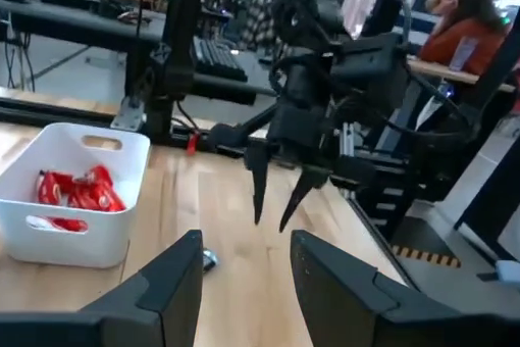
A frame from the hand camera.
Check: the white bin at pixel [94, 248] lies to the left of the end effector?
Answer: yes
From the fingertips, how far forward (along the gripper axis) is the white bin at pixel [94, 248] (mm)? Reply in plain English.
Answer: Along the gripper's pointing direction, the white bin at pixel [94, 248] lies ahead of the fingertips by 195 millimetres.
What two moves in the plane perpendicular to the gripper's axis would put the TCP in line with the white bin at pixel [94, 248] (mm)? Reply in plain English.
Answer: The alignment correction needed for the white bin at pixel [94, 248] in the gripper's frame is 136 millimetres left and 118 millimetres down.
